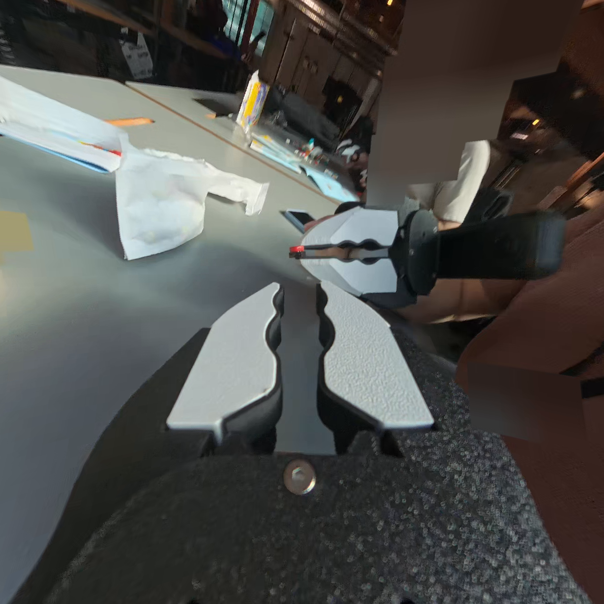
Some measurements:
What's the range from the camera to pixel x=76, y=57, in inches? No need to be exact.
Looks like 115in.
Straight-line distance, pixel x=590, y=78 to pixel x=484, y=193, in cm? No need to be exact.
The distance is about 478cm.
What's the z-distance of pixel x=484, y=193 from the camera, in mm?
Around 1123mm.
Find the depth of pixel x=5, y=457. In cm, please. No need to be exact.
Somewhere near 12cm.
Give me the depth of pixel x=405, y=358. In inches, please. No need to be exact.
Looks like 3in.
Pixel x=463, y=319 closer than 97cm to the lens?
Yes.
